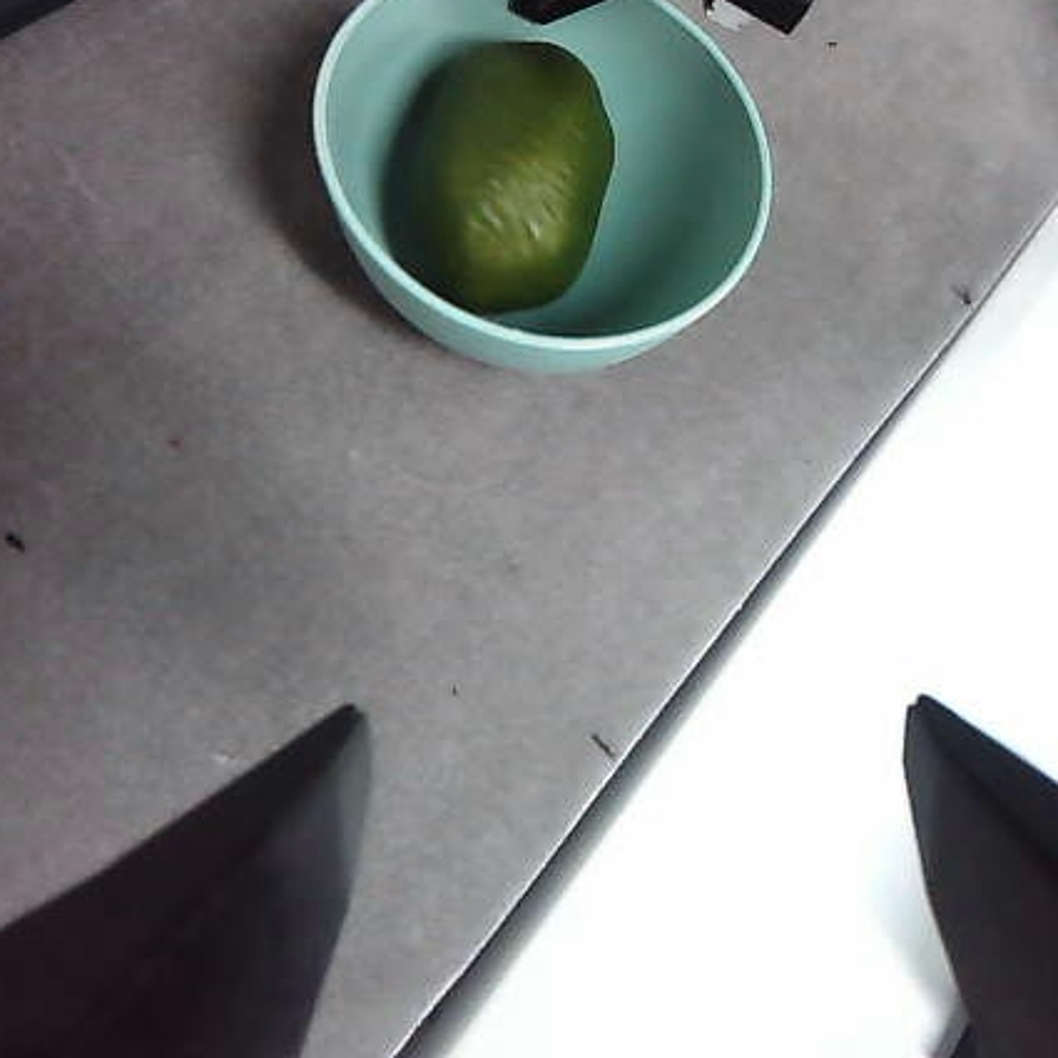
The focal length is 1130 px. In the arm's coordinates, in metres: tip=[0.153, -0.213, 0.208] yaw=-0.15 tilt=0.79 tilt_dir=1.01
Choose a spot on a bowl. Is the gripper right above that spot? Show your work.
Bowl: at (685, 210)
Where the gripper would land: (367, 818)
Gap right in the image ≈ 0.075 m
Gap up in the image ≈ 0.173 m
Image right, in the arm's axes = (cos(yaw), sin(yaw)) = (cos(-0.15), sin(-0.15)) = (0.989, -0.149)
Image up, in the arm's axes = (-sin(yaw), cos(yaw)) = (0.149, 0.989)
Move = gap right × image right + gap up × image up = 0.075 × (0.989, -0.149) + 0.173 × (0.149, 0.989) = (0.100, 0.160) m
New position = tip + move = (0.153, -0.213) + (0.100, 0.160) = (0.253, -0.053) m
Length of the move = √(0.100² + 0.160²) = 0.189 m
Lined up (within 0.02 m)? 0.189 ≥ 0.02, so no
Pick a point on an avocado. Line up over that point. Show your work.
Avocado: at (509, 155)
Where the gripper would land: (367, 818)
Gap right in the image ≈ 0.014 m
Gap up in the image ≈ 0.163 m
Image right, in the arm's axes = (cos(yaw), sin(yaw)) = (cos(-0.15), sin(-0.15)) = (0.989, -0.149)
Image up, in the arm's axes = (-sin(yaw), cos(yaw)) = (0.149, 0.989)
Move = gap right × image right + gap up × image up = 0.014 × (0.989, -0.149) + 0.163 × (0.149, 0.989) = (0.038, 0.159) m
New position = tip + move = (0.153, -0.213) + (0.038, 0.159) = (0.191, -0.054) m
Length of the move = √(0.038² + 0.159²) = 0.163 m
Already lined up (within 0.02 m)? 0.163 ≥ 0.02, so no
